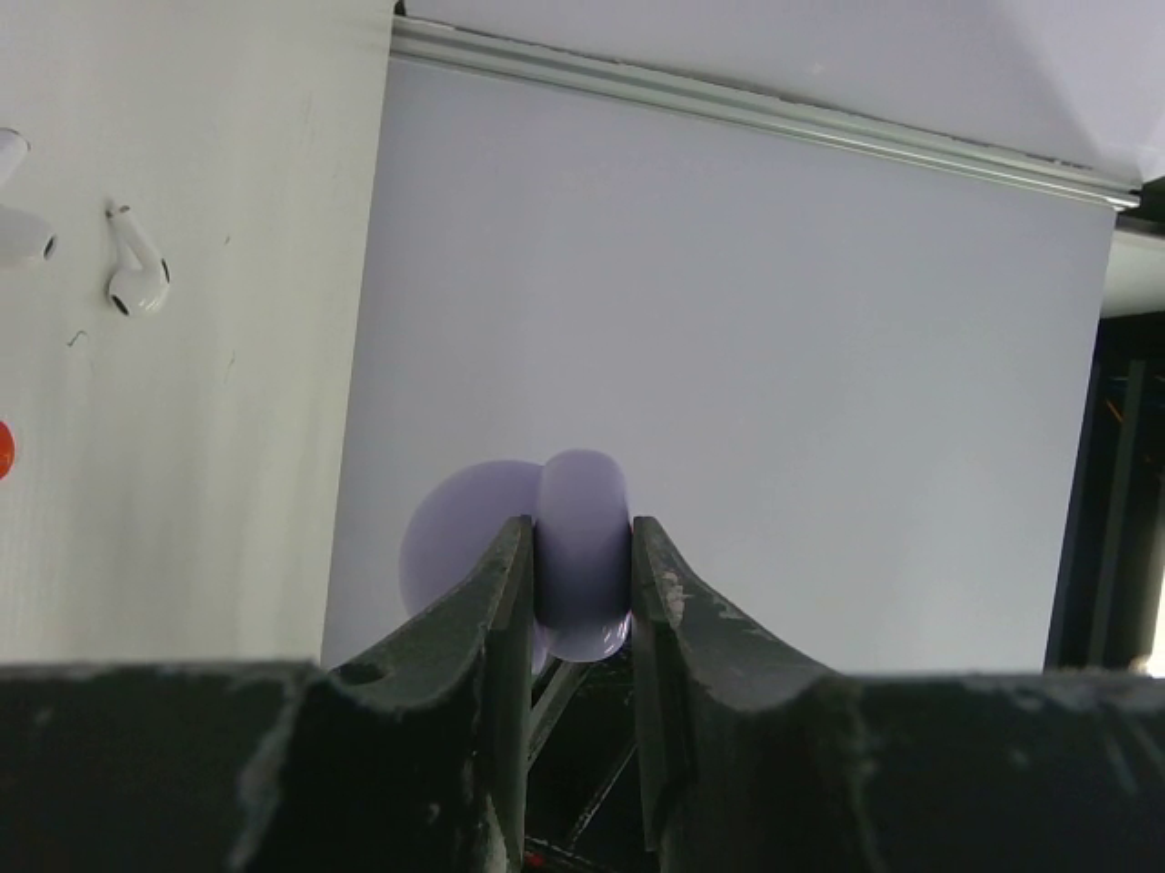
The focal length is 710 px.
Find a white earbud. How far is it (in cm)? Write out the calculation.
Pixel: (133, 273)
Endpoints: (139, 224), (139, 315)
Size in pixels = 315 - 224 = 91 px
True size ≈ 2.7 cm
Distance from the camera = focal length × true size / size in pixels = 710 × 2.7 / 91 = 21.1 cm
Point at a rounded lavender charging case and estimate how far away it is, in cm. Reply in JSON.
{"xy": [583, 493], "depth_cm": 14.3}
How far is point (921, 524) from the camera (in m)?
0.880
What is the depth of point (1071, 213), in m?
0.894
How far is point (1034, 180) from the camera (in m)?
0.868
